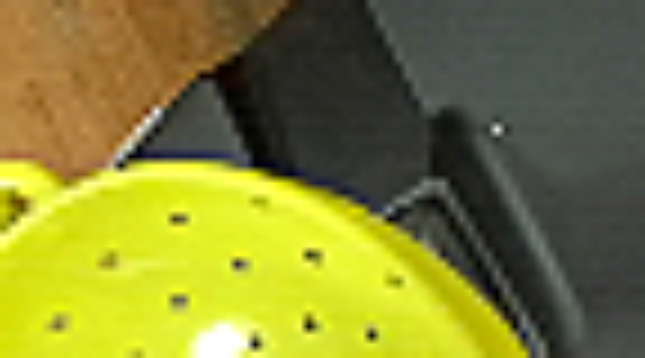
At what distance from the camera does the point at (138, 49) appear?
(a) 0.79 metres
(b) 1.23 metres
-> b
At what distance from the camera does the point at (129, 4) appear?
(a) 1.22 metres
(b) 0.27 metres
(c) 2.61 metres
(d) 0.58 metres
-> a
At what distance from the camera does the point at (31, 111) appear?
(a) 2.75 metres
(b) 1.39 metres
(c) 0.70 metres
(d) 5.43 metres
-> b
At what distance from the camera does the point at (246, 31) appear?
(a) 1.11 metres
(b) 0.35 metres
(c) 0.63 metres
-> a
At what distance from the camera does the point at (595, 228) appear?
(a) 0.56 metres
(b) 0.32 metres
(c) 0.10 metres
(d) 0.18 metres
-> a
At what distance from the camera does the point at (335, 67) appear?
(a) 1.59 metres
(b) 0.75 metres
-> b
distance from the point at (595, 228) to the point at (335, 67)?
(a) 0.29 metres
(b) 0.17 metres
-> a
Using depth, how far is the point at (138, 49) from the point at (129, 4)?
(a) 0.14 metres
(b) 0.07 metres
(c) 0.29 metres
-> b
